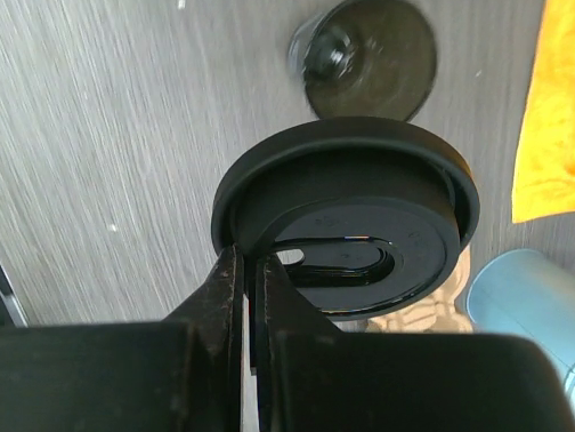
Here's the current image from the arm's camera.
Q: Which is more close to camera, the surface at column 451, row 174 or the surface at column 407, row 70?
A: the surface at column 451, row 174
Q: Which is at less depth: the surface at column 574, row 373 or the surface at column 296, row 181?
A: the surface at column 296, row 181
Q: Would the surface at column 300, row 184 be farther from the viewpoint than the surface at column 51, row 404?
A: yes
